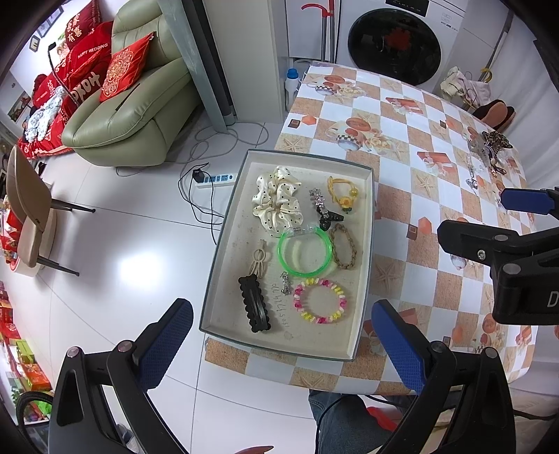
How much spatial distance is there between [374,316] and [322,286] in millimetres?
193

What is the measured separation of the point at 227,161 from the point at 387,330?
3.625 ft

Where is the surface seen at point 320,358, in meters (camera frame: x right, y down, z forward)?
(0.048, 0.150, 0.238)

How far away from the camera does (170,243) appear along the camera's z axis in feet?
3.089

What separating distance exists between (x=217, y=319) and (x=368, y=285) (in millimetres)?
217

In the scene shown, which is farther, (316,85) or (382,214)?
(316,85)

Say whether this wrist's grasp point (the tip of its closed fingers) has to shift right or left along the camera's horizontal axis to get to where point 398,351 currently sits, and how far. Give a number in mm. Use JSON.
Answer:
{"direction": "right", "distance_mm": 51}

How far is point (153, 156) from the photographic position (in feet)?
2.798

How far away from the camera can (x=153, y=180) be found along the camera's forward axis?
1.051m

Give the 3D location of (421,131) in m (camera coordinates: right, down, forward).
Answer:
(0.322, -0.247, 0.376)

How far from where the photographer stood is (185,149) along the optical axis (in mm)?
1091

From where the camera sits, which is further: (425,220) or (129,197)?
(129,197)

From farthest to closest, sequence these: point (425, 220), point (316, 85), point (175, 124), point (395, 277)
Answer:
1. point (175, 124)
2. point (316, 85)
3. point (425, 220)
4. point (395, 277)

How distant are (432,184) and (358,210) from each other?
181mm

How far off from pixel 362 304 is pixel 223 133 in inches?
46.17

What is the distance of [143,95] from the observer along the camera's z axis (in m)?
0.561

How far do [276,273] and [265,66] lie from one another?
926 mm

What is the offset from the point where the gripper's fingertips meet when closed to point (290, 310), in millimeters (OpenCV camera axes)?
(11, 65, 157)

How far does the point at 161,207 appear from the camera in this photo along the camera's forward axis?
0.997m

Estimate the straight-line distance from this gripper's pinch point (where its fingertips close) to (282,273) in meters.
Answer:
0.172

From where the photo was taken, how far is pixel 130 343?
0.064m

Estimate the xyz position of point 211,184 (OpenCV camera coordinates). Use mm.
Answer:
(-343, -264, 988)

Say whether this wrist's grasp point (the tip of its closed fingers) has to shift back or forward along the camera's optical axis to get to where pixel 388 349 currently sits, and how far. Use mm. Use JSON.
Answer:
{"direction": "back", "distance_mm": 48}

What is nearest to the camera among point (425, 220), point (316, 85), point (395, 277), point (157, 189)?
point (395, 277)

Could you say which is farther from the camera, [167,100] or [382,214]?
[167,100]

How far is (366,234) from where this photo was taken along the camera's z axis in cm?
31.0

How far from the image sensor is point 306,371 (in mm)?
262
